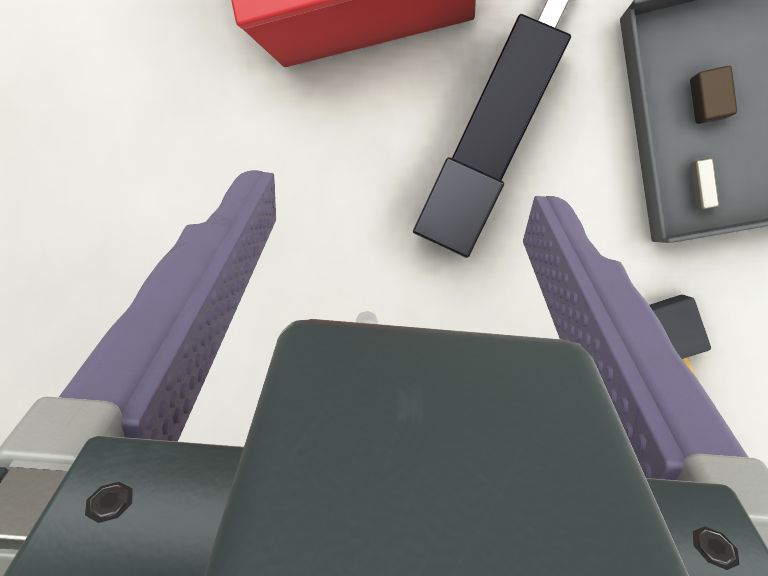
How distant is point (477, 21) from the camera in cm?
33.2

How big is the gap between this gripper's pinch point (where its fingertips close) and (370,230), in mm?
191

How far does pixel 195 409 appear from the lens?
1.282 feet

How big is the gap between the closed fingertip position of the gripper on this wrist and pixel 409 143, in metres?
0.193

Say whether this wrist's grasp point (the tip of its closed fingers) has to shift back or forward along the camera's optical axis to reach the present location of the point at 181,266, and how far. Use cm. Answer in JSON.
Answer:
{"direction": "back", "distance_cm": 5.4}

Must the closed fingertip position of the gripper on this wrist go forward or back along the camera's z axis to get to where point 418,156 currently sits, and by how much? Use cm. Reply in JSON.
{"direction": "forward", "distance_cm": 18.0}

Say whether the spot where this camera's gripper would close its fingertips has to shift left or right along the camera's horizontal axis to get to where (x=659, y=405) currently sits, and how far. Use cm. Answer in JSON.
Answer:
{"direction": "right", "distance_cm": 4.2}

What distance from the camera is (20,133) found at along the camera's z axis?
387mm

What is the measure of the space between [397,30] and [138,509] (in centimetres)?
32.8

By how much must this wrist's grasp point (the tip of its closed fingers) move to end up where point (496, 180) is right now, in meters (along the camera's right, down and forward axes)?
(0.060, -0.037, 0.138)

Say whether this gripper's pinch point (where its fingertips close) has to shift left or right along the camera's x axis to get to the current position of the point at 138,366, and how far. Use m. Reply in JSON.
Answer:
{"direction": "left", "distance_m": 0.047}

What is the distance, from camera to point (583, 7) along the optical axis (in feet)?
1.055

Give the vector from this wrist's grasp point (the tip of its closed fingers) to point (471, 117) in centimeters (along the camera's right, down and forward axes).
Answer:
(4.6, -7.5, 14.1)

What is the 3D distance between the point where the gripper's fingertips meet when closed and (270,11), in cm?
17.3

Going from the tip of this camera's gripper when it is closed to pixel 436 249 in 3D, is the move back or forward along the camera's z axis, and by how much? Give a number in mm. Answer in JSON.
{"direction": "forward", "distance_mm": 185}

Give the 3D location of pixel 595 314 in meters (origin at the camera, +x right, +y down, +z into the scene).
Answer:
(0.046, 0.006, 0.112)

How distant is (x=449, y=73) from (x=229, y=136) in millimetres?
157

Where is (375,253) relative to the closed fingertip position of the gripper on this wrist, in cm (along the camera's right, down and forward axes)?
(-1.2, 0.2, 19.1)

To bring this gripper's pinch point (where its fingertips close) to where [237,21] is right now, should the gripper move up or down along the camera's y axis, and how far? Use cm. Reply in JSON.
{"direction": "up", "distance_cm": 11.6}
